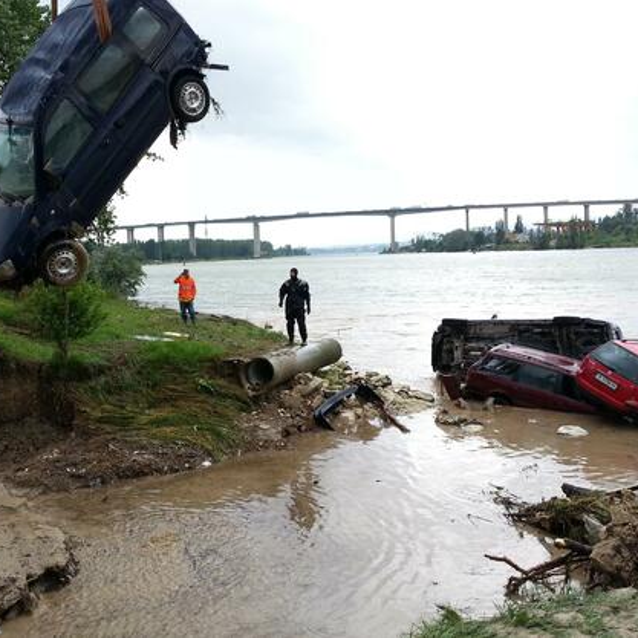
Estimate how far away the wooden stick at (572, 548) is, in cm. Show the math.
Opposite edges: (553, 540), (591, 552)
Actual size ≈ 39.0 cm
Size in pixels = √((591 - 553)² + (552 - 540)²) = 40 px
Focal length ≈ 740 px
Depth = focal length × actual size / size in pixels = 740 × 39.0 / 40 = 721.5 cm
